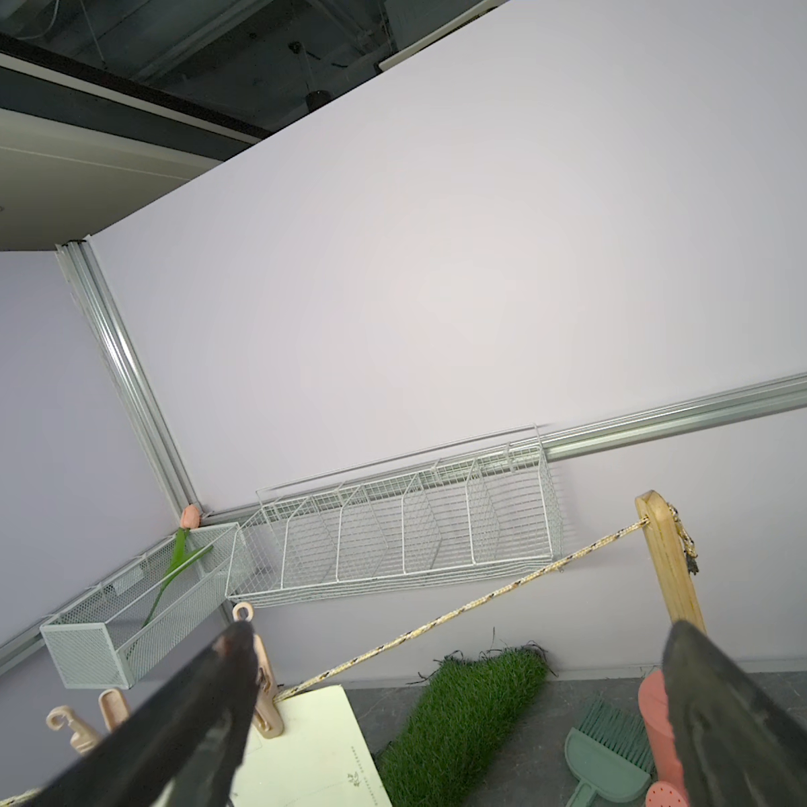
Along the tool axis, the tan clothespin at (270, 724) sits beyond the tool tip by 4 in.
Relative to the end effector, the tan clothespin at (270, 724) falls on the left.
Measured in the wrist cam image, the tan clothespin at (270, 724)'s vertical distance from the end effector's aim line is 8 in down.
